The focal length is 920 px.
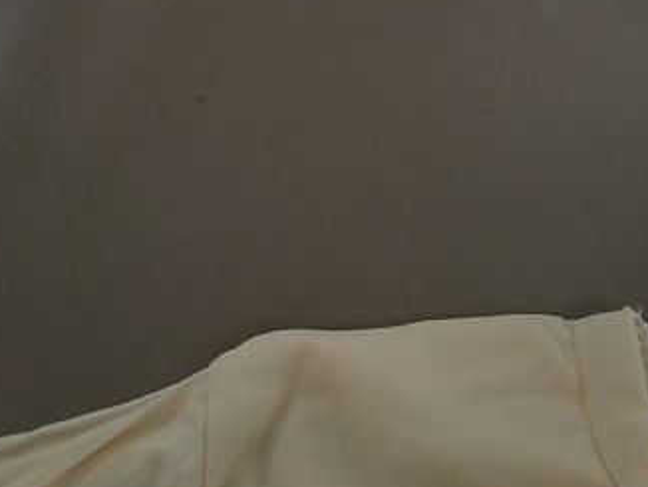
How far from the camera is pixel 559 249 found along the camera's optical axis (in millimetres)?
327

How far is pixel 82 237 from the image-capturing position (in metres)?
0.31

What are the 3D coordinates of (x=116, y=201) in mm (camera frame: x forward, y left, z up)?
(323, 74, 15)

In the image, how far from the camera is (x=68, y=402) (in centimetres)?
28.5

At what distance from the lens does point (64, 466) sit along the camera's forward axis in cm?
26.7

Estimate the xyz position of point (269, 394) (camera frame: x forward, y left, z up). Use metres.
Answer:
(0.282, 0.017, -0.046)

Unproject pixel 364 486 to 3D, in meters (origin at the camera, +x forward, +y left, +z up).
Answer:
(0.275, -0.011, -0.071)

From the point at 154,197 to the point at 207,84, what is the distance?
5.6 cm

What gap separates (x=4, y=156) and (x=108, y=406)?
10.7 centimetres

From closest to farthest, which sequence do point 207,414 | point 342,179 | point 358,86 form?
point 207,414 → point 342,179 → point 358,86

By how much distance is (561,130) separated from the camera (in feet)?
1.16

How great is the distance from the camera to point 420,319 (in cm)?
31.0

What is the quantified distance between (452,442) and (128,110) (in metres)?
0.17

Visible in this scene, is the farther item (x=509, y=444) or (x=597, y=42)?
(x=597, y=42)

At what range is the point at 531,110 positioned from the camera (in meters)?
0.36

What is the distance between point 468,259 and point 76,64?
169mm

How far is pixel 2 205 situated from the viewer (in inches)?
12.53

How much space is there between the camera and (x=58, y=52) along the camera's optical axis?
1.173 ft

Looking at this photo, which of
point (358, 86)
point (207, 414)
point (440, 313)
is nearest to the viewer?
point (207, 414)

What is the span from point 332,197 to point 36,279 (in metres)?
0.11

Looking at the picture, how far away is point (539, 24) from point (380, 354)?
167 millimetres

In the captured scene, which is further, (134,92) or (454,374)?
(134,92)
